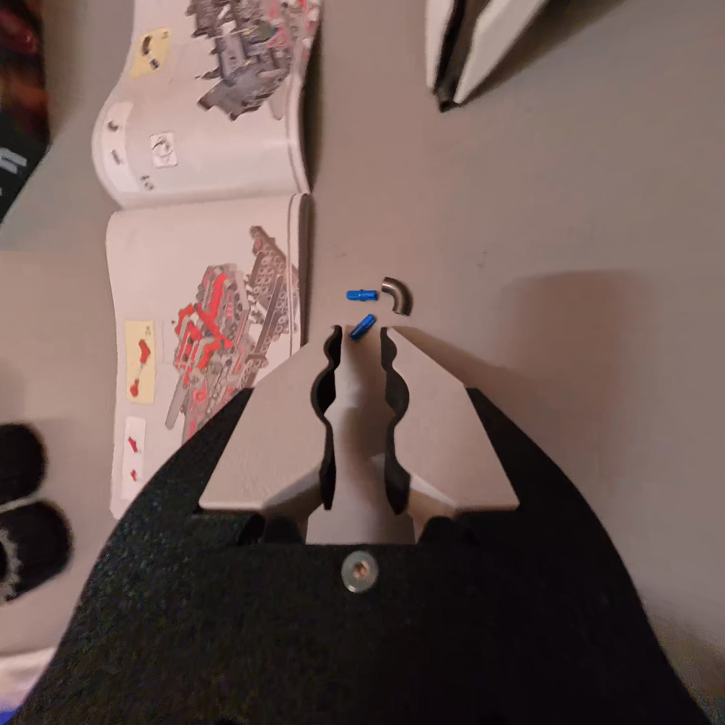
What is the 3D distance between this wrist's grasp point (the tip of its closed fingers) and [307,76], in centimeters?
14.7

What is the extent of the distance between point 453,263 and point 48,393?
0.28 meters

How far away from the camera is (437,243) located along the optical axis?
0.15m

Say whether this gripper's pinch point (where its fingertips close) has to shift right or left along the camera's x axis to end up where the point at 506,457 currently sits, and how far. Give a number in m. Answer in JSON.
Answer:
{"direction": "right", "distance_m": 0.035}

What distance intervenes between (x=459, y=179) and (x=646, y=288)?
0.10 meters

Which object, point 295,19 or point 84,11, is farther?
point 84,11

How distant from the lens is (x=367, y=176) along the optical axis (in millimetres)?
159

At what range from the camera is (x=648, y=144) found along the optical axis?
0.426 ft

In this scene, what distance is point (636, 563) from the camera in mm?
129

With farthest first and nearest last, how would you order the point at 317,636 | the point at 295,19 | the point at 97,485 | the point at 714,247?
the point at 97,485, the point at 295,19, the point at 714,247, the point at 317,636

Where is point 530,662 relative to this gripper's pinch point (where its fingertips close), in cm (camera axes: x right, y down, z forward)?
(2.3, 5.5, -11.2)

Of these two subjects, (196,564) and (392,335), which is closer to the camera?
(196,564)

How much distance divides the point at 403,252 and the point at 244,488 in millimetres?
130

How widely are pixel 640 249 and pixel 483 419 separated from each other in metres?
0.12

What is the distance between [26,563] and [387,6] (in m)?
0.38

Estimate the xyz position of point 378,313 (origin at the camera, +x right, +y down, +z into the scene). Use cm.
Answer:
(0.8, -2.5, 15.7)

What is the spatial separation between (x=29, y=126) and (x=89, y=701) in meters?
0.32

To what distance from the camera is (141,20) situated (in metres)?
0.19

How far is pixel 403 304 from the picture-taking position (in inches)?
5.83

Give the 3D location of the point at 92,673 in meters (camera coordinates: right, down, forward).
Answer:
(-0.036, 0.042, 0.041)

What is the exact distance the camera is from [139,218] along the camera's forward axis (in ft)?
0.60

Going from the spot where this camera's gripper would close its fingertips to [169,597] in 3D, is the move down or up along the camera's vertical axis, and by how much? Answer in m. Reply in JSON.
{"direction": "down", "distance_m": 0.051}

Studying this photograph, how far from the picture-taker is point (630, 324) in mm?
131

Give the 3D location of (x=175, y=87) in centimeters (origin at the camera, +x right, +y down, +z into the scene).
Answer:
(-10.5, -15.4, 17.1)

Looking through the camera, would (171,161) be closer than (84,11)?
Yes

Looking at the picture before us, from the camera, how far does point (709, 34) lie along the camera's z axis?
0.410 feet

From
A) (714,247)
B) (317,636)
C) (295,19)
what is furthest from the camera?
(295,19)
